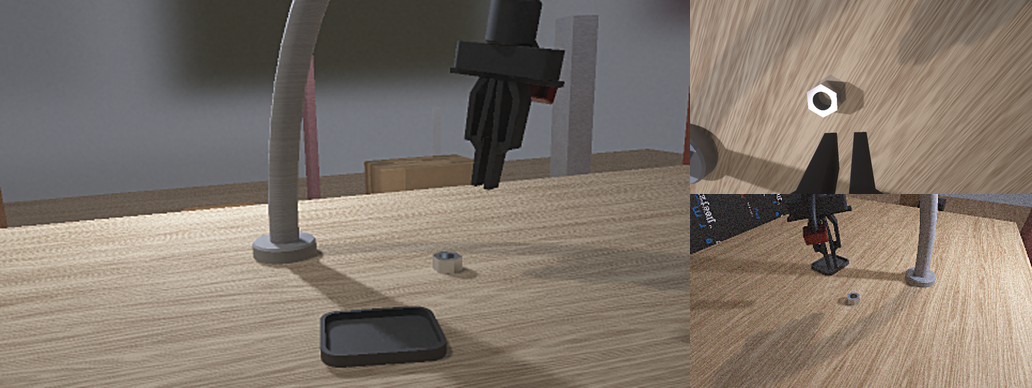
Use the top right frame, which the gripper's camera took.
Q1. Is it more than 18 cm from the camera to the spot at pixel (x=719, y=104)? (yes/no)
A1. yes

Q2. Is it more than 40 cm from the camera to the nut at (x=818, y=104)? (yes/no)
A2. no

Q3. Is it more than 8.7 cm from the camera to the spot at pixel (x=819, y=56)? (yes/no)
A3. yes

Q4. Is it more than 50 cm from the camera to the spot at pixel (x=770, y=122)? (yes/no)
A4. no

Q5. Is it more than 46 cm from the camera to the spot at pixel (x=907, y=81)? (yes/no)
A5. no

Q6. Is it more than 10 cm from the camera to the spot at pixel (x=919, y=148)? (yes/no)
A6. yes

